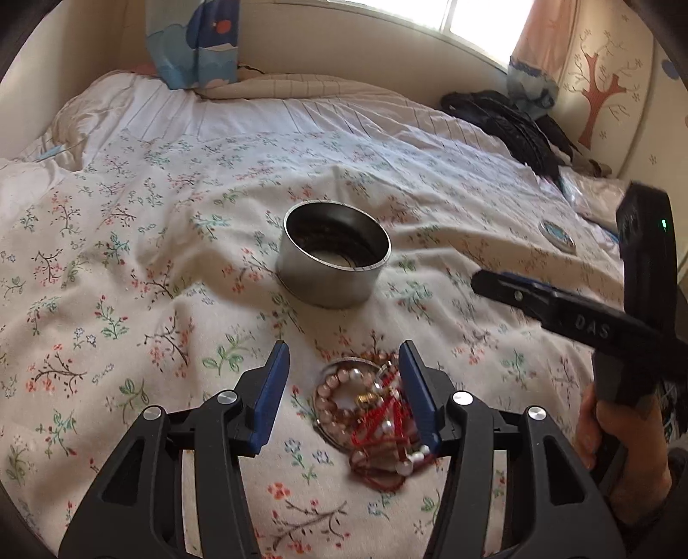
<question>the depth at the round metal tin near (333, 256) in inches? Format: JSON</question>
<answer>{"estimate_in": 10.8}</answer>
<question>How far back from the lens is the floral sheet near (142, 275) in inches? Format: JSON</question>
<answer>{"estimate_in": 8.5}</answer>
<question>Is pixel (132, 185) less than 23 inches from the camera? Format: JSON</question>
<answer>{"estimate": true}</answer>
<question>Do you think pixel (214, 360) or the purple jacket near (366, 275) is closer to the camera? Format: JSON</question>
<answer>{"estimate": null}</answer>
